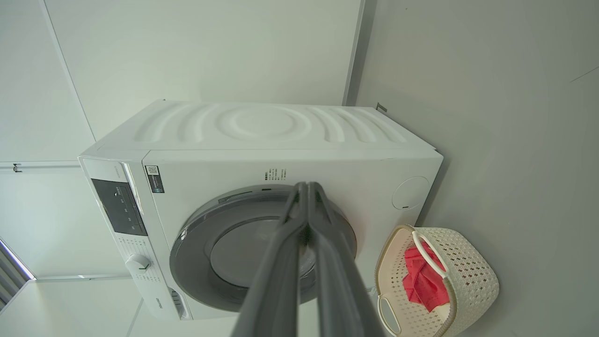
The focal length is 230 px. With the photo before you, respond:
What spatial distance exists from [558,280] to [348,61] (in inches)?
37.61

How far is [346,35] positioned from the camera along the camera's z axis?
3.043 feet

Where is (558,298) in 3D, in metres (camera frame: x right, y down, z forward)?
(0.373, 0.161, 0.316)

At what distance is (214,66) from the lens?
0.906m

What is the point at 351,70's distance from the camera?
3.311ft

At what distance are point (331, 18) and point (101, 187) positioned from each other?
0.939 metres

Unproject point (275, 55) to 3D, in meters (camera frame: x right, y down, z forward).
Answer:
(-0.097, -0.527, 0.929)

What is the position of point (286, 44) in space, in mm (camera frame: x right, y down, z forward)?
(-54, -562, 914)

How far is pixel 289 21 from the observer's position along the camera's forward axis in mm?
873

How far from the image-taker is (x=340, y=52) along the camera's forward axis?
0.959 m

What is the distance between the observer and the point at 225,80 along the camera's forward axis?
94.8 centimetres

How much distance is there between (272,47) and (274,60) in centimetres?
4.5

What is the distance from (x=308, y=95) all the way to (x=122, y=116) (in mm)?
756

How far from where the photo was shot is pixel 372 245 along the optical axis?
63.0cm

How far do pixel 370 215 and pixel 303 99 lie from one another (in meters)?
0.676

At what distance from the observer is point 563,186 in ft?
1.017

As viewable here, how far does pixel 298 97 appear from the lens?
1.028 m

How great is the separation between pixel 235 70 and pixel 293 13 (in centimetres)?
30.4
